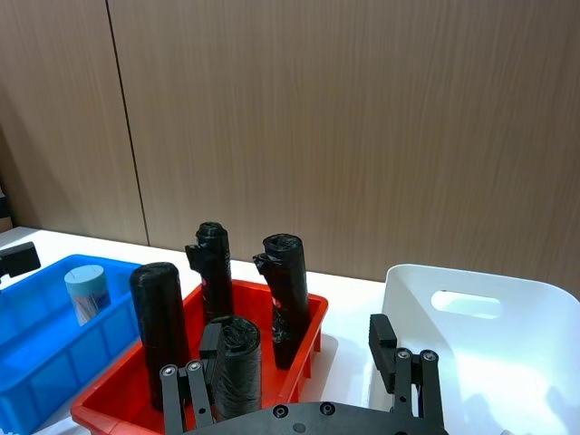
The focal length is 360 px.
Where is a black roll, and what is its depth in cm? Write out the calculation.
Location: (156, 289)
Opposite edges: (142, 338), (186, 332)
Size in the image = sqrt((186 - 142)^2 + (338 - 332)^2) = 44 px
Actual size ≈ 4.1 cm
Distance from the camera = focal length * actual size / size in the image = 360 * 4.1 / 44 = 33.5 cm
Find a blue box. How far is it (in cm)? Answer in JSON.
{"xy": [51, 355], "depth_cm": 36.3}
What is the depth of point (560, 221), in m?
0.511
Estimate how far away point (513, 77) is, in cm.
46.5
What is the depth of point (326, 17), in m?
0.506
